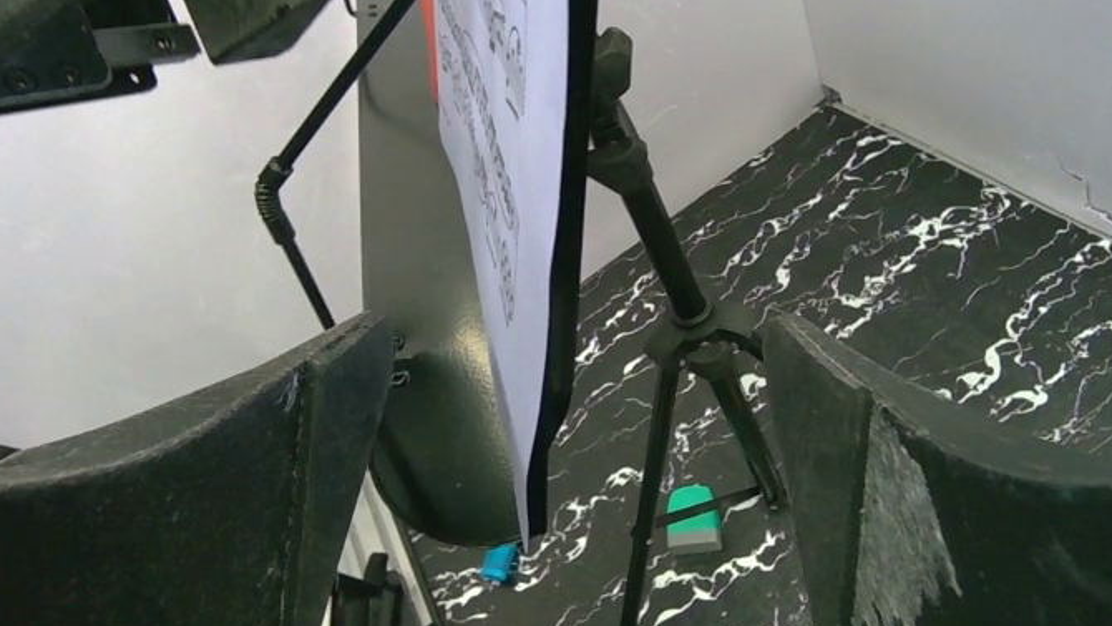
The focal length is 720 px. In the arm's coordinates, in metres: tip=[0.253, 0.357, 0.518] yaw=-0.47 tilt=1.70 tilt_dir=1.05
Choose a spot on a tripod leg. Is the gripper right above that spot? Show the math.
Tripod leg: pixel (661, 414)
Where the gripper would land: (574, 328)
Offset right in the picture ≈ -0.052 m, ignoring height (the point only appears right of the landing spot because of the viewpoint)
Offset up in the picture ≈ 0.161 m, ignoring height (the point only appears below the landing spot because of the viewpoint)
Picture right, in the arm's axes = (cos(yaw), sin(yaw)) = (cos(-0.47), sin(-0.47)) = (0.892, -0.453)
Picture up, in the arm's axes = (-sin(yaw), cos(yaw)) = (0.453, 0.892)
Move = offset right × picture right + offset up × picture up = -0.052 × (0.892, -0.453) + 0.161 × (0.453, 0.892) = (0.027, 0.167) m
Target = tip + move = (0.253, 0.357) + (0.027, 0.167) = (0.280, 0.524) m
Length of the move = √(0.027² + 0.167²) = 0.169 m
Lined up (within 0.02 m)? 0.169 ≥ 0.02, so no
